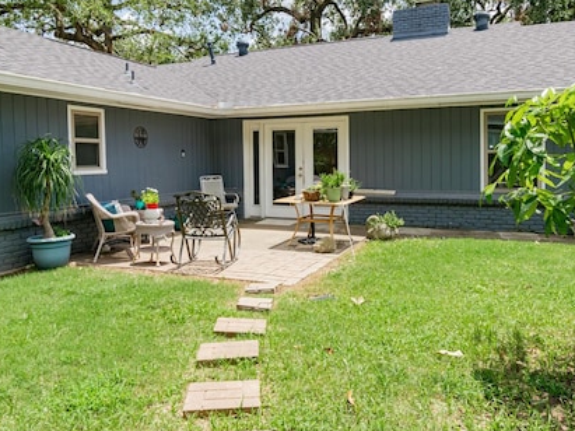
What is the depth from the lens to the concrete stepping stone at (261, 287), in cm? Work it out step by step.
Edges: (244, 288), (277, 288)
Physical size across the line of sight ≈ 32.9 cm
Size in pixels = 277 − 244 = 33 px
Focal length ≈ 460 px
Distance = focal length × physical size / size in pixels = 460 × 32.9 / 33 = 458.6 cm
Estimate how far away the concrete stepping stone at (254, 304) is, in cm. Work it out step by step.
Edges: (236, 302), (272, 305)
Physical size across the line of sight ≈ 32.4 cm
Size in pixels = √((272 − 236)² + (305 − 302)²) = 36 px
Distance = focal length × physical size / size in pixels = 460 × 32.4 / 36 = 414.0 cm
